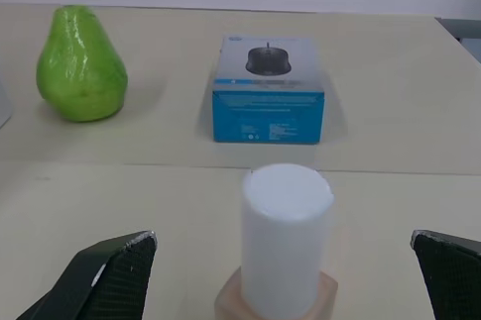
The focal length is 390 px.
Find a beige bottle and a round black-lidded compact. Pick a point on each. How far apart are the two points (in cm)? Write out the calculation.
Beige bottle: at (274, 306), depth: about 11.9 cm
Round black-lidded compact: at (267, 60), depth: about 31.4 cm
Offset across the image: about 14.8 cm
Depth offset = 31.4 - 11.9 = 19.5 cm
Straight-line distance = sqrt(offset across the image^2 + depth offset^2) = sqrt(14.8^2 + 19.5^2) = 24.5 cm
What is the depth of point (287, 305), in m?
0.118
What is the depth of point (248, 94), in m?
0.281
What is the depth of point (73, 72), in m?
0.292
